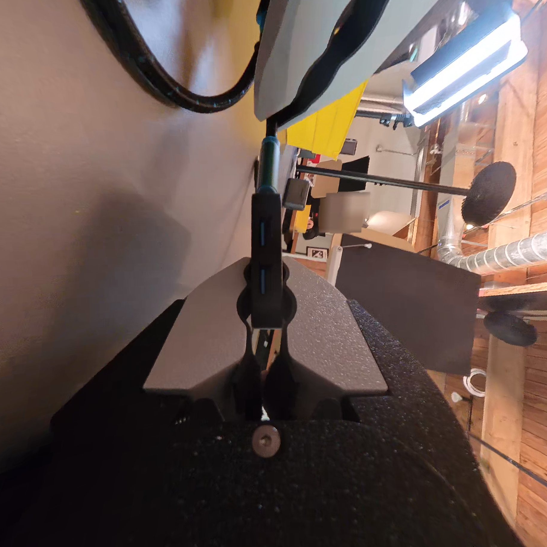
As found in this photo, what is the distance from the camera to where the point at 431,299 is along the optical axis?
2.090 feet

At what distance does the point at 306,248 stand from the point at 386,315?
2731 millimetres

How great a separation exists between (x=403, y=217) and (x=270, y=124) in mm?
5626

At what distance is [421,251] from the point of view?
4.41 meters

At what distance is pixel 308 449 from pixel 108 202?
90 mm

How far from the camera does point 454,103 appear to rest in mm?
759

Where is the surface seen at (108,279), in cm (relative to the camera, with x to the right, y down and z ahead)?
(-5.9, 0.2, 8.5)

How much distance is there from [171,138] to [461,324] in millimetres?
806

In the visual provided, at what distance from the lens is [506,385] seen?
105.31 inches

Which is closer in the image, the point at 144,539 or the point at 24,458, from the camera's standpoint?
the point at 144,539

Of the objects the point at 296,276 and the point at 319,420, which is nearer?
the point at 319,420

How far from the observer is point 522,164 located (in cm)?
307.5

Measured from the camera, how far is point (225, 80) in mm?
146

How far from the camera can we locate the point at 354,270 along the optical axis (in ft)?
1.93

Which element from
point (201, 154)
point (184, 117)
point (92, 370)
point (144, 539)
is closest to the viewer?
point (144, 539)

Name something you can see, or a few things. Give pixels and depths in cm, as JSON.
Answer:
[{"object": "switch", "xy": [266, 236], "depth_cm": 10.3}]

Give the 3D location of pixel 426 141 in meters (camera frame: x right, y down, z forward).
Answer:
(3.043, -2.643, 4.867)

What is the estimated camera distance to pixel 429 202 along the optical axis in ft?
16.31
